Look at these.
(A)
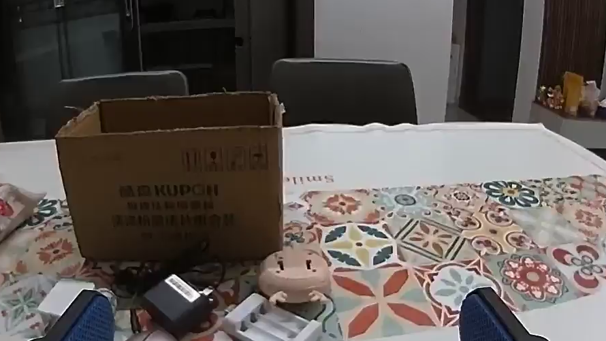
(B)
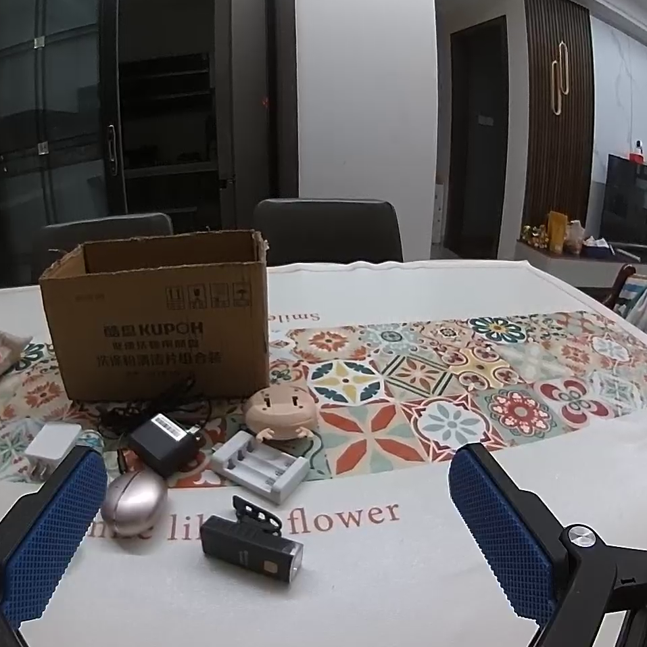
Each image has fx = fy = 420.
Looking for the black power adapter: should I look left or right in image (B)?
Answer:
Left
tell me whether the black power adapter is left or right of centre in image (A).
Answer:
Left
